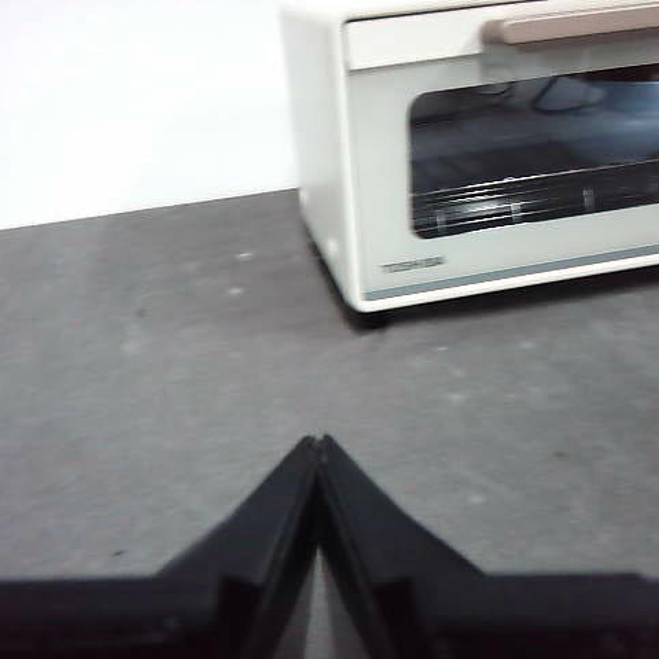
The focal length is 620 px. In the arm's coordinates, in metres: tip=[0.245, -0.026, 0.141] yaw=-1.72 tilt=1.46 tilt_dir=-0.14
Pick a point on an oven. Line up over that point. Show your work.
Oven: pixel (448, 103)
Where the gripper would land: below the picture
Offset right in the picture: about 0.076 m
Offset up in the picture: about 0.279 m
Picture right, in the arm's axes = (cos(yaw), sin(yaw)) = (cos(-1.72), sin(-1.72)) = (-0.149, -0.989)
Picture up, in the arm's axes = (-sin(yaw), cos(yaw)) = (0.989, -0.149)
Move = offset right * picture right + offset up * picture up = 0.076 * (-0.149, -0.989) + 0.279 * (0.989, -0.149) = (0.265, -0.117) m
New position = tip + move = (0.245, -0.026) + (0.265, -0.117) = (0.510, -0.143) m
Distance to move = sqrt(0.265^2 + (-0.117)^2) = 0.290 m
Lined up before moving (within 0.02 m)? 0.290 >= 0.02, so no
